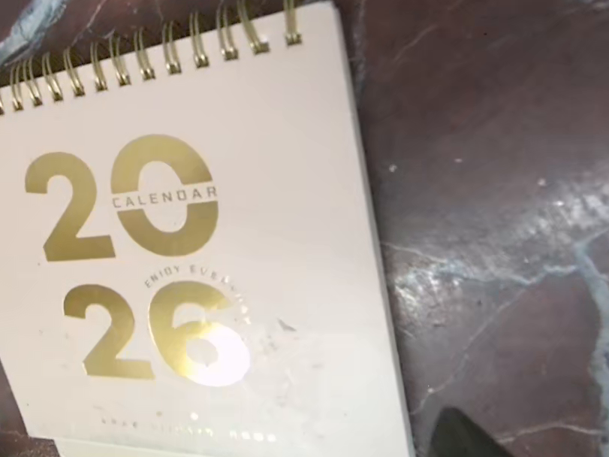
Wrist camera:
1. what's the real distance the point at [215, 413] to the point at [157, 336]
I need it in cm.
about 3.2cm
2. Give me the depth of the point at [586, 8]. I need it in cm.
about 12.9cm
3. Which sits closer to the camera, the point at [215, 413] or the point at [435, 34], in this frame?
the point at [435, 34]
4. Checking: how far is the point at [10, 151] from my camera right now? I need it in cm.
about 15.7cm
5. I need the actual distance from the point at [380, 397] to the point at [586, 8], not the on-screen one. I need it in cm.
about 10.8cm
